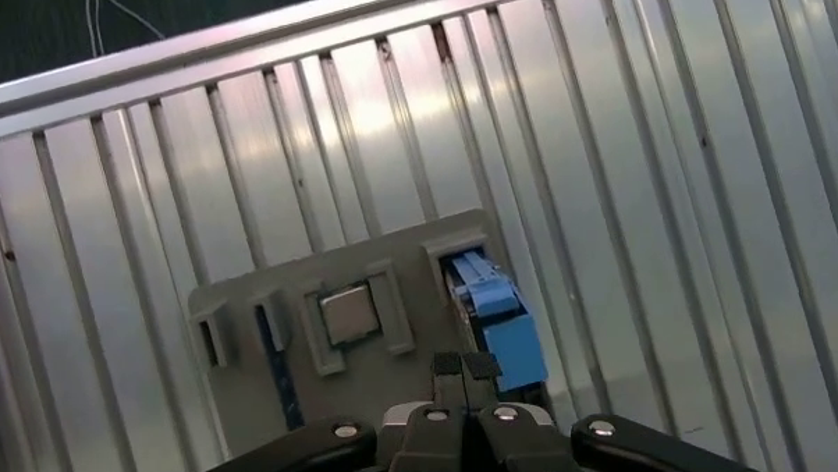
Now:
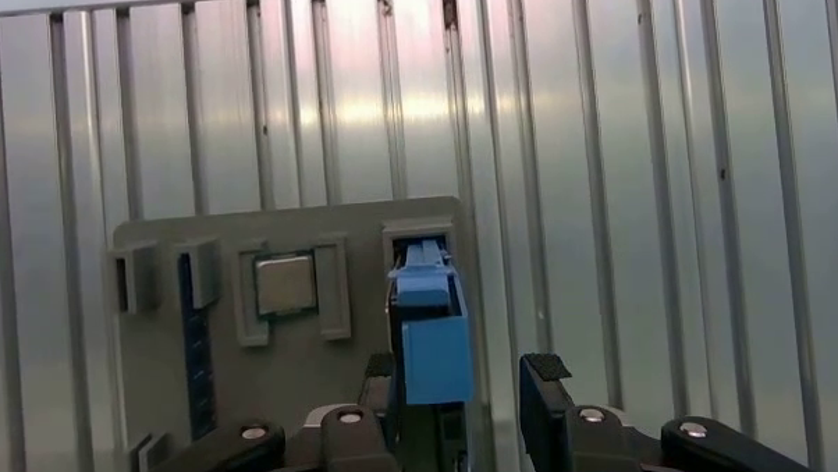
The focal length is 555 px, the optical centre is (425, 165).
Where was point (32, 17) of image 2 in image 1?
[75, 123]
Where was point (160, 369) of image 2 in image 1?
[253, 410]
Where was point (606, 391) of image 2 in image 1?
[640, 351]
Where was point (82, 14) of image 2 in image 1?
[119, 112]
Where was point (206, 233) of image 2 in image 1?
[270, 283]
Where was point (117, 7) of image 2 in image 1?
[149, 100]
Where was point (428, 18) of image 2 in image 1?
[424, 56]
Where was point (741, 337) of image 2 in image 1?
[746, 278]
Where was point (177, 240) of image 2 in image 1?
[246, 294]
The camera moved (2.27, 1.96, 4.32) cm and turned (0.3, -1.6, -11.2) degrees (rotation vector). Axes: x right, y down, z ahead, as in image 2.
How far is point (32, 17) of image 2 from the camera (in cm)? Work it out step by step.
In image 1: (75, 123)
Lens distortion: small
Without the rotation = (75, 123) rotated by (-0.3, 1.6, 11.2) degrees = (111, 62)
Shift in x = 111 - 32 = 79 px
Pixels from centre = 111 - 425 = -314 px
Depth = (focal length * move right - pixels from centre * move ahead) / shift = (555 * 2.27 - (-314) * 4.32) / 79 = (1259.85 - (-1356.48)) / 79 = 2616.33 / 79 = 33.1 cm
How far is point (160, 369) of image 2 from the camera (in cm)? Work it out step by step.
In image 1: (253, 410)
Lens distortion: small
Without the rotation = (253, 410) rotated by (-0.3, 1.6, 11.2) degrees = (225, 375)
Shift in x = 225 - 160 = 65 px
Pixels from centre = 225 - 425 = -200 px
Depth = (focal length * move right - pixels from centre * move ahead) / shift = (555 * 2.27 - (-200) * 4.32) / 65 = (1259.85 - (-864)) / 65 = 2123.85 / 65 = 32.7 cm
